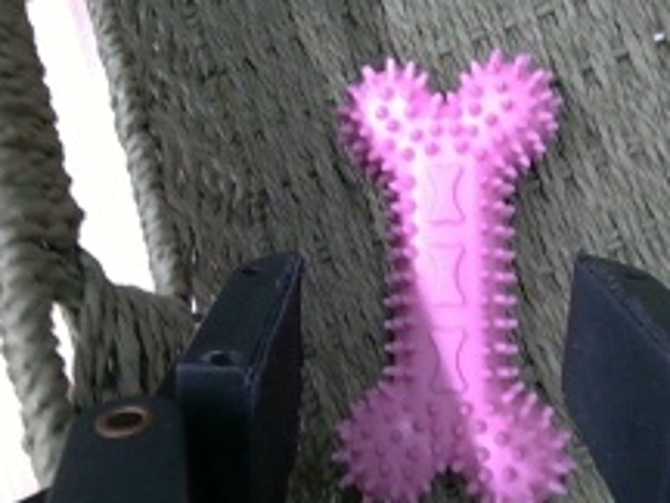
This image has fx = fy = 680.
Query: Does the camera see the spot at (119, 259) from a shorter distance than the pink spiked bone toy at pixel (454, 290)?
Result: no
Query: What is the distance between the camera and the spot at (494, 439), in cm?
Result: Close to 16cm.
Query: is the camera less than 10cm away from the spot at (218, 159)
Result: no
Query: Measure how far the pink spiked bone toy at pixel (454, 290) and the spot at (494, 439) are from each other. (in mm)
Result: The distance is about 36mm.
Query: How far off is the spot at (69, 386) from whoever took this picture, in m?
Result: Looks like 0.09m.
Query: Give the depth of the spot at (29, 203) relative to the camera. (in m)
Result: Somewhere near 0.10m.
